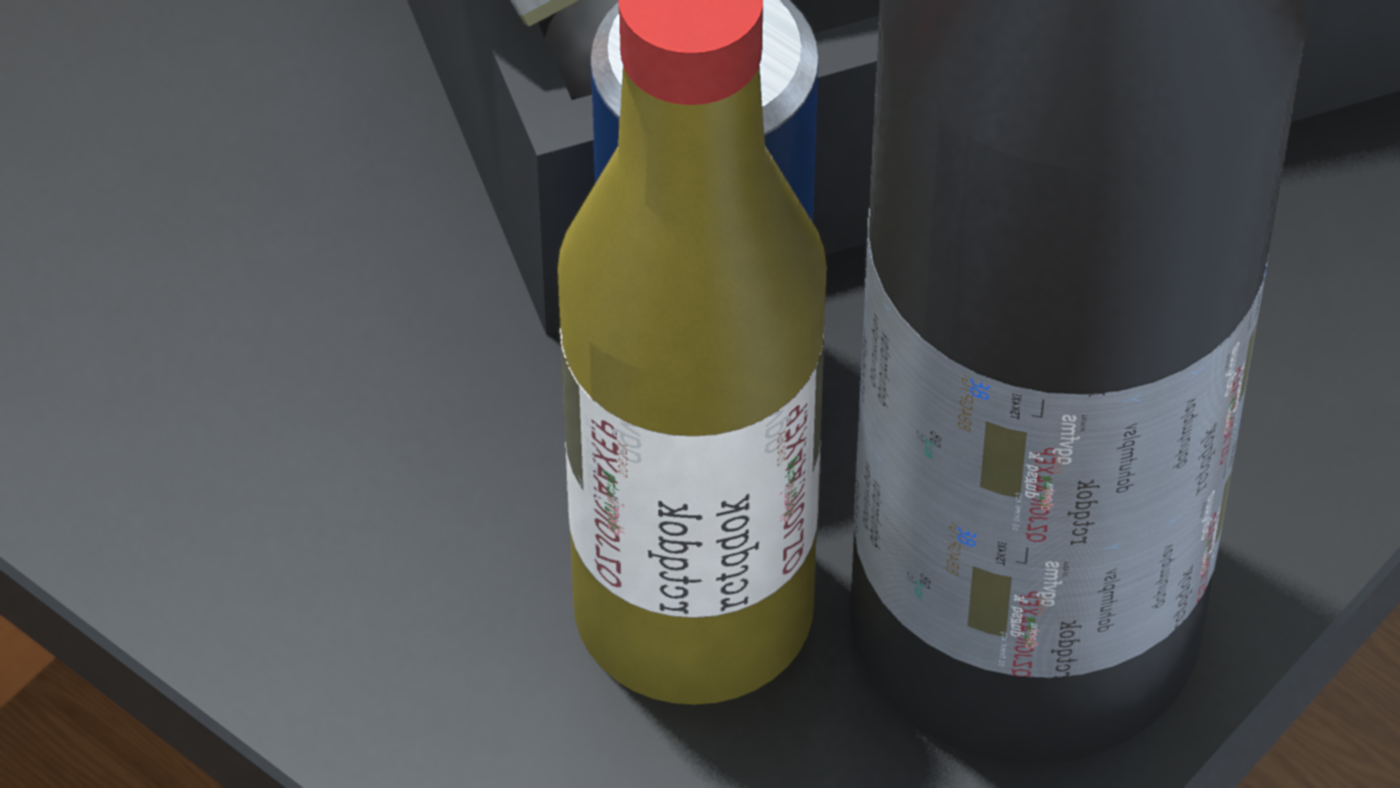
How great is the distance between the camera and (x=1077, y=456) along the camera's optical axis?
3.171 feet

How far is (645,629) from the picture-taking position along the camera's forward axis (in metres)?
1.060

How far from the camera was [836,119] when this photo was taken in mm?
1118

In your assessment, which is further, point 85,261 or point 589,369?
point 85,261

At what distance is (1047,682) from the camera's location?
3.423 ft

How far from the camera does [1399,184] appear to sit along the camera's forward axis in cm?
117.7

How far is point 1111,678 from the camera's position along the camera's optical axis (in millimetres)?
1048

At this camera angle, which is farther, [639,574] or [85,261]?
[85,261]

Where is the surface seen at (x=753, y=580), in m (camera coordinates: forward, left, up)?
(1.045, -0.013, -0.044)

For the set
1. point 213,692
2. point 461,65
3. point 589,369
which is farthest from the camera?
point 461,65

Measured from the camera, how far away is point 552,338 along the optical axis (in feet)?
3.767

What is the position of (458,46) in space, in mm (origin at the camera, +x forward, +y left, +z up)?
(1154, 63, 91)

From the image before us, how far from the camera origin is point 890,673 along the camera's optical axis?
1.073 m

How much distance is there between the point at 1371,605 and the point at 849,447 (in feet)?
0.451

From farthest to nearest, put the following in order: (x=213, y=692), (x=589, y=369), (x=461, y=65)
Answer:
(x=461, y=65) > (x=213, y=692) > (x=589, y=369)

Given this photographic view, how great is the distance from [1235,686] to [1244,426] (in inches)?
3.08

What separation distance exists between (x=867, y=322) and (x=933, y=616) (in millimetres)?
84

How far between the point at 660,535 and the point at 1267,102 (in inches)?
7.97

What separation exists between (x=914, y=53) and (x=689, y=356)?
4.13 inches

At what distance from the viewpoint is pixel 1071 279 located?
914 mm

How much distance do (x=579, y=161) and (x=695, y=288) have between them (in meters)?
0.145

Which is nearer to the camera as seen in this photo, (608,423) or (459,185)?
(608,423)

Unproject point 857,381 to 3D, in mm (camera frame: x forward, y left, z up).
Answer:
(1140, -41, 3)
